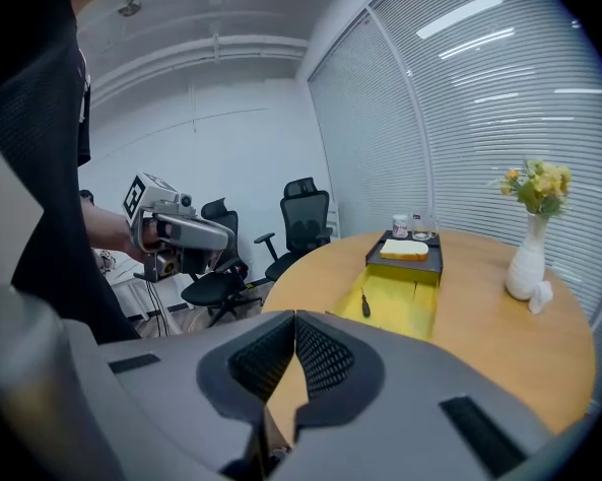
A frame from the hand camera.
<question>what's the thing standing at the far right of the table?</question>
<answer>It's a white vase holding yellow flowers.</answer>
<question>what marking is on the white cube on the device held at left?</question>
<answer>Black-and-white square fiducial marker</answer>
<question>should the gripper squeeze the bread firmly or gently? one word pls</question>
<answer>Gently</answer>
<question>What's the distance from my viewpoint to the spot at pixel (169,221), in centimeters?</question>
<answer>15.9</answer>
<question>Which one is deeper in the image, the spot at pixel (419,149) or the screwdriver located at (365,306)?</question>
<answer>spot at pixel (419,149)</answer>
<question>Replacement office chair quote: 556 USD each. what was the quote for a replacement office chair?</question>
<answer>556 USD each</answer>
